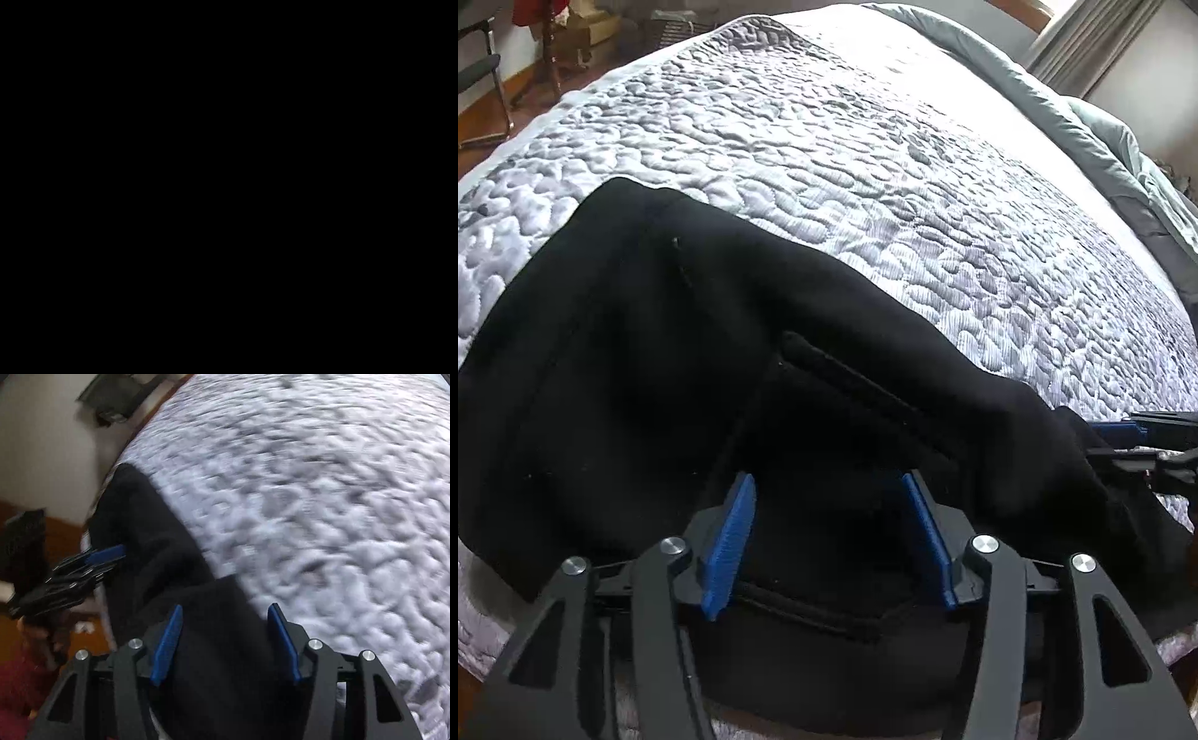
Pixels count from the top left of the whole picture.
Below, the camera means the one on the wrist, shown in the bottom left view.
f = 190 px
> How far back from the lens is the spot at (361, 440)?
10.2cm
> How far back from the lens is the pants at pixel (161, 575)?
14.6cm
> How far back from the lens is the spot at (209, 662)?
9.9cm
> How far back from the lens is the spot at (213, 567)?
15.2cm
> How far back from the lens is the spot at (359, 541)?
9.8cm
